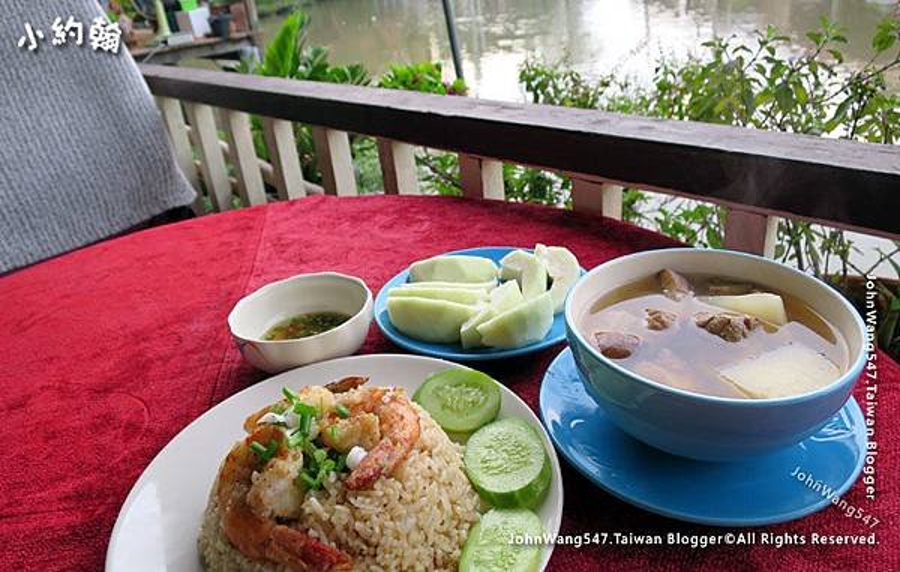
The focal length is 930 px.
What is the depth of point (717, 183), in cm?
71.0
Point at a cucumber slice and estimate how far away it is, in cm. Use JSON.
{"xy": [459, 400], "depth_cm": 55.4}
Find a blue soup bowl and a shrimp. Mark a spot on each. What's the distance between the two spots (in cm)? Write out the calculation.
Blue soup bowl: at (704, 410), depth ≈ 44.0 cm
Shrimp: at (390, 439), depth ≈ 48.7 cm
Offset in the image plane ≈ 15.3 cm
Depth offset = 48.7 - 44.0 = 4.7 cm
Distance = √(offset in the image plane² + depth offset²) = √(15.3² + 4.7²) = 16.0 cm
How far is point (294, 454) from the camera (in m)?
0.481
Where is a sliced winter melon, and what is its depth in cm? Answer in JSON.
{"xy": [782, 373], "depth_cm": 47.1}
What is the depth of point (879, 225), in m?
0.623
